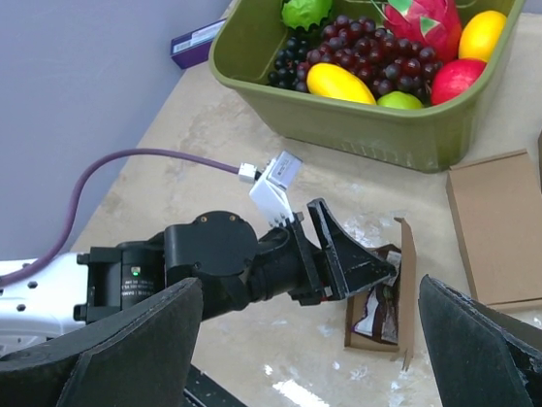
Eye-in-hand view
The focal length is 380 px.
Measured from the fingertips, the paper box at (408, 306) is 319 millimetres away.
